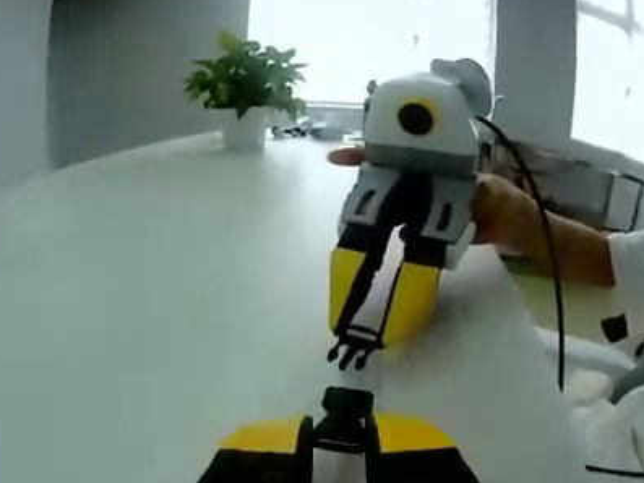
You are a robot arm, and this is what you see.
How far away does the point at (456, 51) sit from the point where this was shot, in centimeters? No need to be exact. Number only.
183
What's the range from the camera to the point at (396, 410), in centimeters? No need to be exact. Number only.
14
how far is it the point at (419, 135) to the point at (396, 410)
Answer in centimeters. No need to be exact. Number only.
16
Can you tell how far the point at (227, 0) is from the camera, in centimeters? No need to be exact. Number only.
198
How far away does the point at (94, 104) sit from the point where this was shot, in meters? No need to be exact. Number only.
2.43
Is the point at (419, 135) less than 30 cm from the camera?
yes
